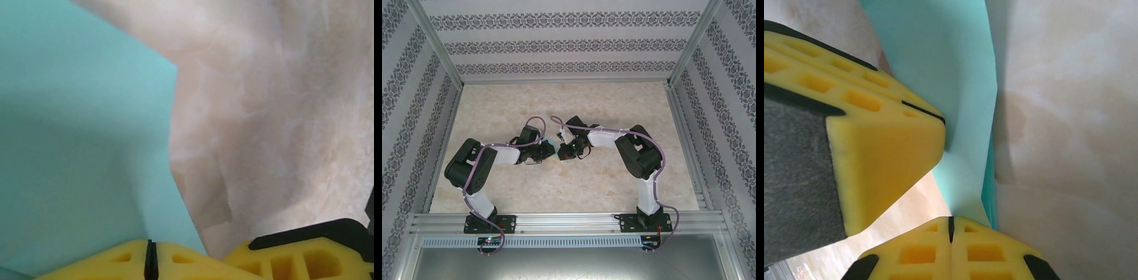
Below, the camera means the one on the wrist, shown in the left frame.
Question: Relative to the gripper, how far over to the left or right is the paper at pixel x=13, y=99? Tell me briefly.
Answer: Estimate: 2.8 centimeters left.

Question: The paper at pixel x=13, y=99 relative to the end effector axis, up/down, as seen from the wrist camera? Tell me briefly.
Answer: Approximately 5.0 centimeters up.

